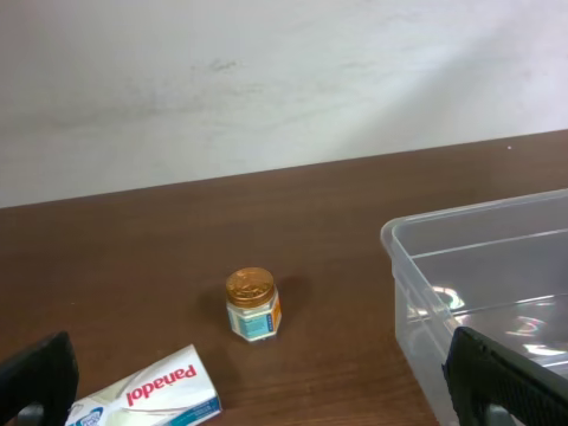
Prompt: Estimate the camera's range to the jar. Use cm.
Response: 30.8 centimetres

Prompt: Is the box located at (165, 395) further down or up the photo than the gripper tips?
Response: down

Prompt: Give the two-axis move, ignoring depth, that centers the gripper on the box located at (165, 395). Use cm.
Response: left: 6.6 centimetres and down: 15.2 centimetres

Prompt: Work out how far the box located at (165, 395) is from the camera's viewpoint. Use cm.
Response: 25.9 centimetres

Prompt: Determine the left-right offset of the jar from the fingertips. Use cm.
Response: left: 0.7 centimetres

